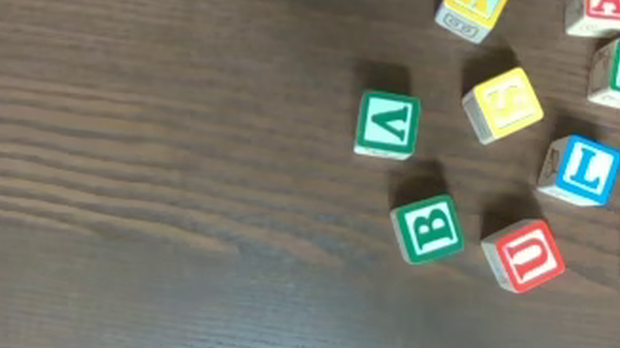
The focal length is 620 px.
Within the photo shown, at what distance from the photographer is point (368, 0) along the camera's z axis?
356mm

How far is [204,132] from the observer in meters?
0.353

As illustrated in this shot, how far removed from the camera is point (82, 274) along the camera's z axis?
349 mm

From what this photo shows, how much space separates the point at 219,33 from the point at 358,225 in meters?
0.133

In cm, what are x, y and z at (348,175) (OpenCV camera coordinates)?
(2.3, 0.1, 34.9)

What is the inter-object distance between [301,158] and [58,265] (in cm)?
14.4

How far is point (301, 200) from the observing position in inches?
13.72

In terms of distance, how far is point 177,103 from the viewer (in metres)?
0.355

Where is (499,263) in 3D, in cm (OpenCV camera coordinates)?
(10.0, 4.7, 31.7)

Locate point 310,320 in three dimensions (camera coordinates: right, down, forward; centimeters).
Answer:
(0.1, 8.1, 34.3)

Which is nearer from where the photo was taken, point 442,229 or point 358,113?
point 442,229

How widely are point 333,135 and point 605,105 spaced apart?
161 mm

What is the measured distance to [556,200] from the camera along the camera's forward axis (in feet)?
1.129

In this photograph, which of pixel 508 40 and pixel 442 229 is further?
pixel 508 40

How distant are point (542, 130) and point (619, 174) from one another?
0.052 m

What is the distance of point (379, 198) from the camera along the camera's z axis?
34.7 cm

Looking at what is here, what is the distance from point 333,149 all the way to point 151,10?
5.05 inches

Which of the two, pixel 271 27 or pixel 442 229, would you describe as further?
pixel 271 27

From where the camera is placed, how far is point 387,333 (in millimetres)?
342

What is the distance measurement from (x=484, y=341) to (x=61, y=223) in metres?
0.243

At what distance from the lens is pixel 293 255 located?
346mm
